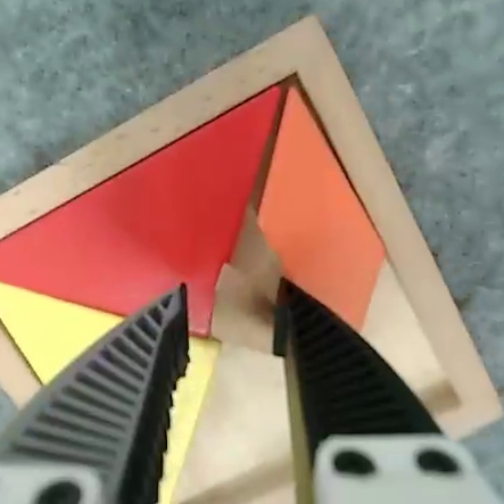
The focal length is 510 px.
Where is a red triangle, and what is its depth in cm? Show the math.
Pixel: (156, 228)
Endpoints: (117, 174), (207, 333)
Span in pixels = sqrt((207 - 117)**2 + (333 - 174)**2) = 183 px
True span ~ 4.8 cm
Distance = focal length * true span / span in pixels = 510 * 4.8 / 183 = 13.4 cm
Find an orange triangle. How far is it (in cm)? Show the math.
Pixel: (315, 224)
Endpoints: (267, 240), (354, 193)
Span in pixels = sqrt((354 - 267)**2 + (240 - 193)**2) = 99 px
True span ~ 2.5 cm
Distance = focal length * true span / span in pixels = 510 * 2.5 / 99 = 12.9 cm
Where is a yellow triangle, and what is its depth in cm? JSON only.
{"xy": [50, 328], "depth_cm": 13.9}
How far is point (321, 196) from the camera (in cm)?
13.0
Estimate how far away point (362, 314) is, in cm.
13.9
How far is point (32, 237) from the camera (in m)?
0.133
